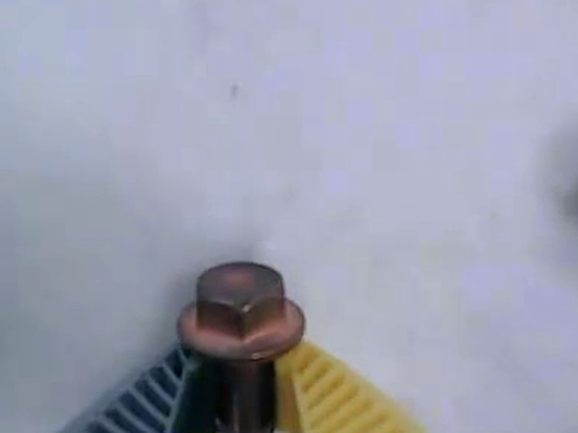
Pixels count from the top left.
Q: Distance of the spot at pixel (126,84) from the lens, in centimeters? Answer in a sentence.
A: The camera is separated from the spot at pixel (126,84) by 11.6 centimeters.
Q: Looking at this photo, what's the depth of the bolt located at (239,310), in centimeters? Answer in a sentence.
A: The distance between the lens and the bolt located at (239,310) is 10.8 centimeters.
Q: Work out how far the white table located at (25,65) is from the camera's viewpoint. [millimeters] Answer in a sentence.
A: Seen from the camera, the white table located at (25,65) lies at a depth of 115 millimeters.
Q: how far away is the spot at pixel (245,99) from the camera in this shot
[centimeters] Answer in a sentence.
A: Measured from the camera, the spot at pixel (245,99) is 11.6 centimeters away.
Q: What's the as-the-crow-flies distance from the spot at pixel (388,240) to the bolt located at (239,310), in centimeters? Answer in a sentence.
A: In the real scene, the spot at pixel (388,240) and the bolt located at (239,310) are separated by 3.3 centimeters, point to point.
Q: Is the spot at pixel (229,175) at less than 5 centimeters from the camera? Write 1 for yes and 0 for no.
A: 0
